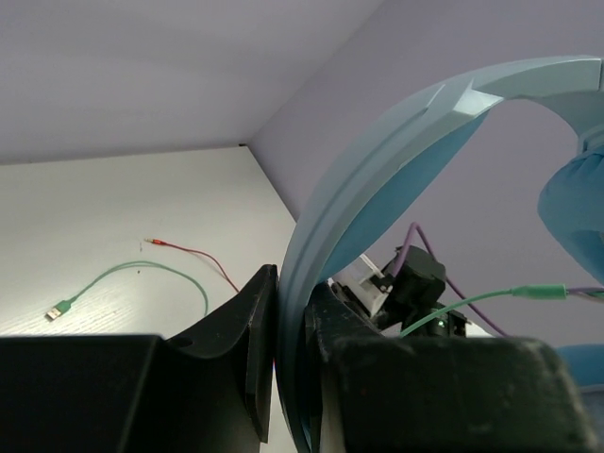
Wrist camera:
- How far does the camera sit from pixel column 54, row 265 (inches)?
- 20.4in
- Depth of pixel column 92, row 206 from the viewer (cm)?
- 60.4cm
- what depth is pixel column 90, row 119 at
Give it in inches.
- 22.5in
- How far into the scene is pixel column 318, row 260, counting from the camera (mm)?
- 100mm
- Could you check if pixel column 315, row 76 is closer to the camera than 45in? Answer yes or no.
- yes
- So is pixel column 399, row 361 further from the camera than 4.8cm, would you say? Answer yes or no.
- no
